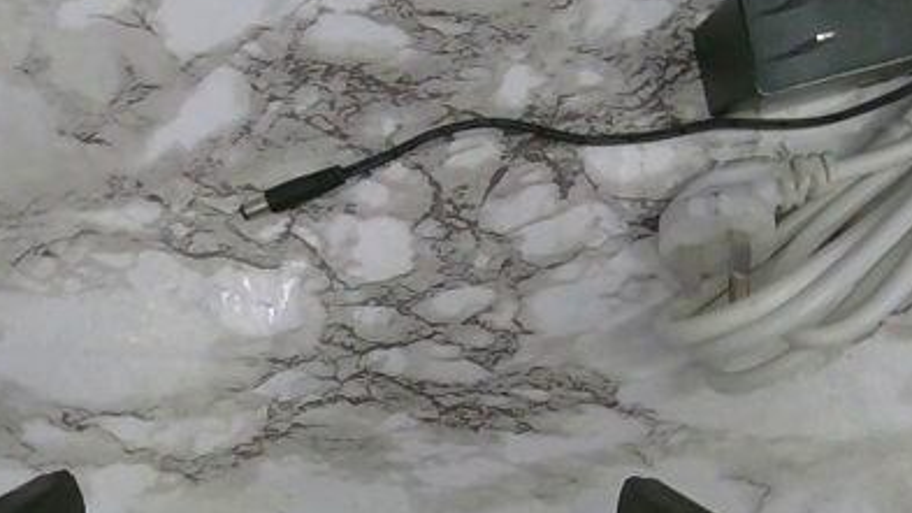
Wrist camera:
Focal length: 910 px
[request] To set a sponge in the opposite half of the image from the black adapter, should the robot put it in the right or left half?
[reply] left
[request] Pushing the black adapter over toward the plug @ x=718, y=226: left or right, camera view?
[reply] left
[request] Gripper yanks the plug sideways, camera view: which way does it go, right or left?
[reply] left
